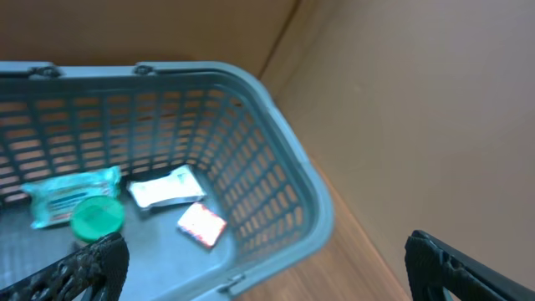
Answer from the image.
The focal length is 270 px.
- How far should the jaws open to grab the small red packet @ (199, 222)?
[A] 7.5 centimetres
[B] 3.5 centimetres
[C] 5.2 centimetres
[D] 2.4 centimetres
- [A] 7.5 centimetres
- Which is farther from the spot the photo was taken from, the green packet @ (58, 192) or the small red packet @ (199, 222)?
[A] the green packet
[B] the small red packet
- [B] the small red packet
